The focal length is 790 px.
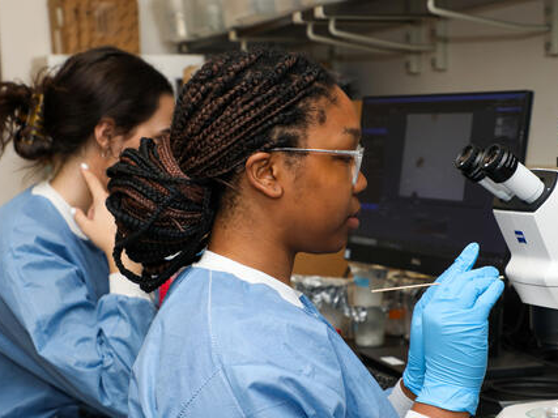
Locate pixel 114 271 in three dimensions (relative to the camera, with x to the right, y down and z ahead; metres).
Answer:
(-0.34, 0.13, 1.63)

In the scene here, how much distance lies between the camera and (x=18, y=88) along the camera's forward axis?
1792 mm

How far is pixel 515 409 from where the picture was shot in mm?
1022

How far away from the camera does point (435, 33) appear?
2.11m

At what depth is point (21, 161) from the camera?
117 inches

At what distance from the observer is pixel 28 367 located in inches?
61.8

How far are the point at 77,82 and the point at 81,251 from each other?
1.18 feet

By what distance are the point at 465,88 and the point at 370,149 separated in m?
0.46

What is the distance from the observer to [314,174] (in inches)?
37.2

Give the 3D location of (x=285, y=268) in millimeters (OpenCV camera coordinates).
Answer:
(8, 76, 1003)

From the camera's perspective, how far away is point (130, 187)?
39.9 inches

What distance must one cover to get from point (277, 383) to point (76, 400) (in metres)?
0.94

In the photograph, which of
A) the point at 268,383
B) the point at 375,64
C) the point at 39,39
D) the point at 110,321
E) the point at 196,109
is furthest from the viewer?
the point at 39,39

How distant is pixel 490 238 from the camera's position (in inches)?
54.6

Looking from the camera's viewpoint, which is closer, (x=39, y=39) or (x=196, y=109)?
(x=196, y=109)

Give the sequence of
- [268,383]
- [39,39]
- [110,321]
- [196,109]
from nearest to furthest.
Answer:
[268,383] → [196,109] → [110,321] → [39,39]

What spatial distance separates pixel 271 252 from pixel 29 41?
221 cm

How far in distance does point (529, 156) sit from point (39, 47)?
1857mm

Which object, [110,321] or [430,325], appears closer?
[430,325]

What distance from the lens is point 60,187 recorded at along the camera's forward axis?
1.74 meters

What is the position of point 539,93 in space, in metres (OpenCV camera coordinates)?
(0.61, -0.27, 1.81)

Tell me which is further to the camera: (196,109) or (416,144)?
(416,144)

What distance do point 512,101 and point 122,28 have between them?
1.81m
